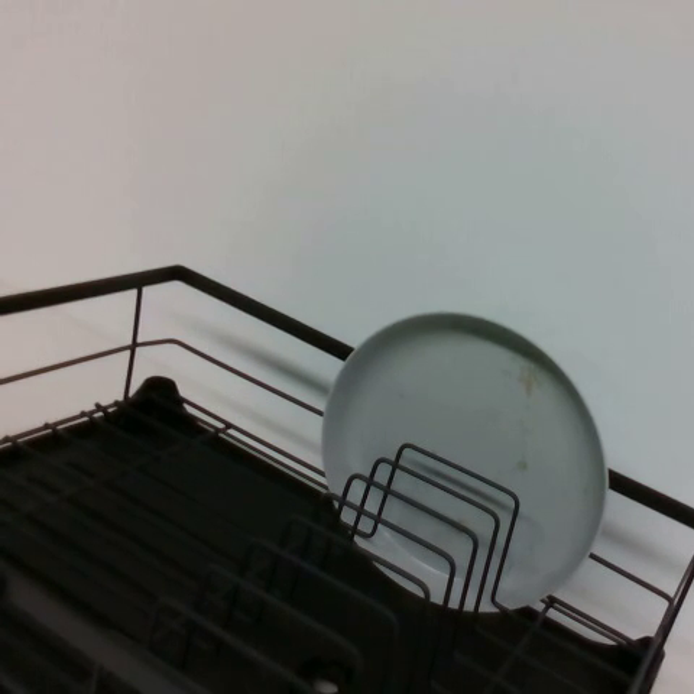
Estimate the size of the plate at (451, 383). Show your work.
Physical span ≈ 19.3 cm
Edge pixels: (381, 332), (549, 593)
Apparent span = √((549 - 381)² + (593 - 332)²) = 310 px
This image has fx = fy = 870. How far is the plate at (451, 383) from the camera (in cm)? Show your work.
Depth = focal length × physical span / apparent span = 870 × 19.3 / 310 = 54.2 cm
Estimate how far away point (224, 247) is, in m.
0.71
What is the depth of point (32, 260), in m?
0.72
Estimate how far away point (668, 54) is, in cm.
52.2
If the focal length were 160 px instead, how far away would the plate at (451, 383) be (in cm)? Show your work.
Depth = focal length × physical span / apparent span = 160 × 19.3 / 310 = 10.0 cm
